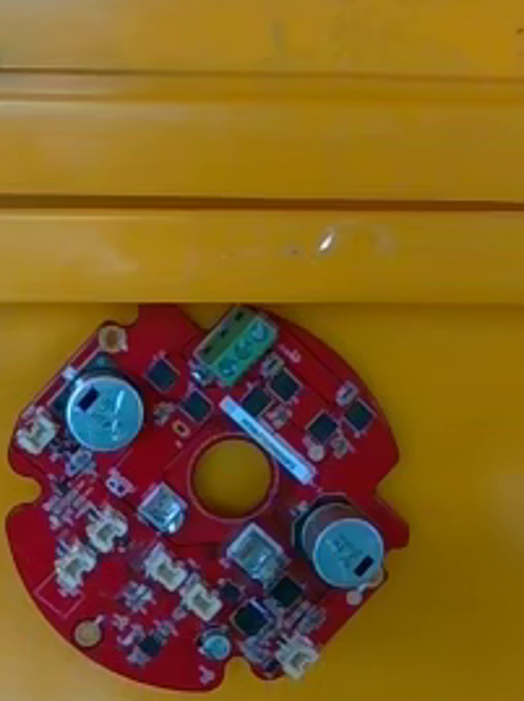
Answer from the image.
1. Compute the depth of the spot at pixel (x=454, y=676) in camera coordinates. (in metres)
Estimated at 0.264 metres.
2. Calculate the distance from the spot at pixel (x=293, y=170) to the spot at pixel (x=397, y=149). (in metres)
I get 0.017 metres.
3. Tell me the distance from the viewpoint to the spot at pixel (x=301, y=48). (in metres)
0.224 metres from the camera.
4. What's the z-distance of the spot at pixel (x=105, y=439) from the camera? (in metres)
Its depth is about 0.215 metres.
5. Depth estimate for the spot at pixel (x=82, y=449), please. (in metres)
The depth is 0.229 metres.
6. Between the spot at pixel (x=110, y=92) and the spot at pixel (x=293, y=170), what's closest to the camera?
Pretty sure it's the spot at pixel (x=293, y=170).
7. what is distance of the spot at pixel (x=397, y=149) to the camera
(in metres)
0.167 metres, roughly.
